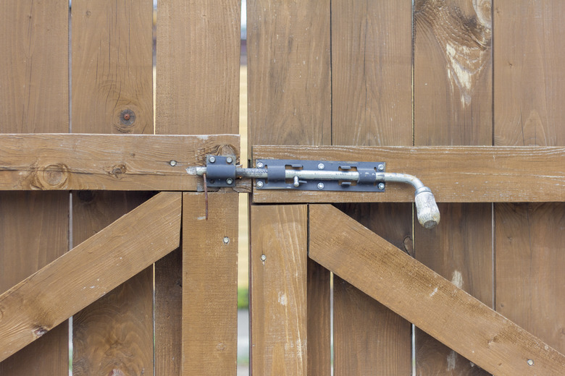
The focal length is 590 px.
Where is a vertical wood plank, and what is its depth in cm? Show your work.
Position in the image: (209, 283)
Edges: (209, 373), (211, 194)
Span in pixels = sqrt((211 - 209)^2 + (373 - 194)^2) = 179 px
Actual span ≈ 31.0 cm
Distance = focal length * actual span / span in pixels = 590 * 31.0 / 179 = 102.2 cm
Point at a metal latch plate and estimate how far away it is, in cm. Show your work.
Position in the image: (325, 184)
Edges: (256, 165), (383, 171)
Span in pixels = sqrt((383 - 256)^2 + (171 - 165)^2) = 127 px
Actual span ≈ 22.1 cm
Distance = focal length * actual span / span in pixels = 590 * 22.1 / 127 = 102.7 cm
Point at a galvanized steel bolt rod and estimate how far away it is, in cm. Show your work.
Position in the image: (419, 195)
Edges: (198, 167), (434, 199)
Span in pixels = sqrt((434 - 198)^2 + (199 - 167)^2) = 238 px
Actual span ≈ 40.2 cm
Distance = focal length * actual span / span in pixels = 590 * 40.2 / 238 = 99.7 cm
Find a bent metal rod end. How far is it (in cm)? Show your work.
Position in the image: (427, 207)
Edges: (421, 187), (432, 228)
Span in pixels = sqrt((432 - 421)^2 + (228 - 187)^2) = 42 px
Actual span ≈ 6.6 cm
Distance = focal length * actual span / span in pixels = 590 * 6.6 / 42 = 92.7 cm
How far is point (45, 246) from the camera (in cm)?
106.5
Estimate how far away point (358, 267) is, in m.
1.030
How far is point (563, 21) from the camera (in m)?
1.116
